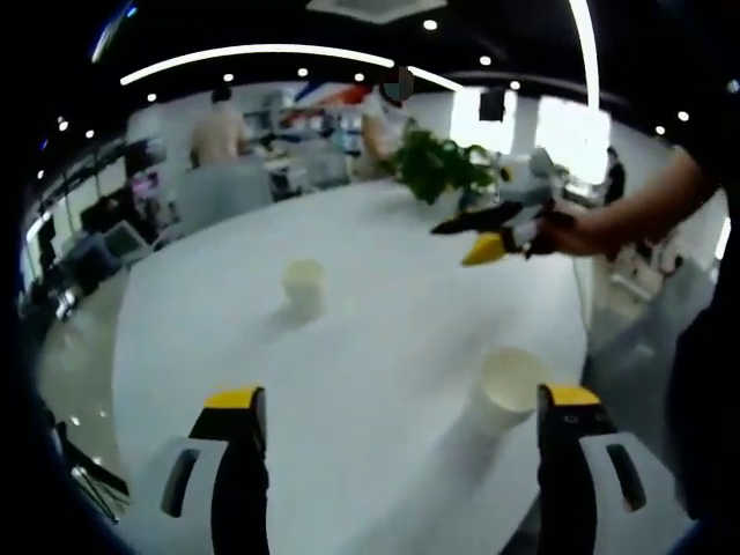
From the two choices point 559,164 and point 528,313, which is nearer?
point 528,313

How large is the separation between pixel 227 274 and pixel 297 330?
0.297 metres

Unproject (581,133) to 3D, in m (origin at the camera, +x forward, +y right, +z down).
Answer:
(3.109, 3.664, -2.984)

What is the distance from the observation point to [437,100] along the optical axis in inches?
185.36

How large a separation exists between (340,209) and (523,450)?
891 mm

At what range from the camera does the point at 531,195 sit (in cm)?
26.1

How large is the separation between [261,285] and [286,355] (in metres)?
0.213

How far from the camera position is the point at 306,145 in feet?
7.366

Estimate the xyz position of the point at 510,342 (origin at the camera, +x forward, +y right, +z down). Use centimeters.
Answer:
(36.2, 18.6, 9.4)

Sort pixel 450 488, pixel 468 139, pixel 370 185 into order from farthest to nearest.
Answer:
1. pixel 468 139
2. pixel 370 185
3. pixel 450 488

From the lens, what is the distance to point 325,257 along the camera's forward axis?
57.0cm

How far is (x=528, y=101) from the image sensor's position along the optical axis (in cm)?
352.4

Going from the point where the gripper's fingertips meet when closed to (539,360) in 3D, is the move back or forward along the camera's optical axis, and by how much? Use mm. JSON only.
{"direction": "forward", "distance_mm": 76}

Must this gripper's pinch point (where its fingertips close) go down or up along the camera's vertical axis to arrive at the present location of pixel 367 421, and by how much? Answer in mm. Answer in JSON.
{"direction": "down", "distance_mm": 109}

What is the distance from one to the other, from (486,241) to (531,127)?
555.1cm

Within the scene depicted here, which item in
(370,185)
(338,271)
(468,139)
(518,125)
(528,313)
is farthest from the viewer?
(468,139)

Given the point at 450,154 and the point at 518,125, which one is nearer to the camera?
the point at 450,154

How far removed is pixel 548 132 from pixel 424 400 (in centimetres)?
559.9

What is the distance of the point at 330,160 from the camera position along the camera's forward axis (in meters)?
2.415

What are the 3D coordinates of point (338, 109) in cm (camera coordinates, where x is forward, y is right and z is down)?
(395.7, -115.8, -354.3)

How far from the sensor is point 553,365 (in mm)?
316

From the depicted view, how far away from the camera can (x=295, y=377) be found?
0.976 ft

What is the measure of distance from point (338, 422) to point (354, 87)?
6.250 m

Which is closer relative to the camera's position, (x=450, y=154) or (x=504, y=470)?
(x=504, y=470)

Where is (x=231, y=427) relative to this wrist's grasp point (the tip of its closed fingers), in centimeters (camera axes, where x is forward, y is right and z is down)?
(-6.1, -5.6, 0.1)

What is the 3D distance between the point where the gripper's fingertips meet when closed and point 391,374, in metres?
0.202

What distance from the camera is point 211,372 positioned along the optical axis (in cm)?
27.7
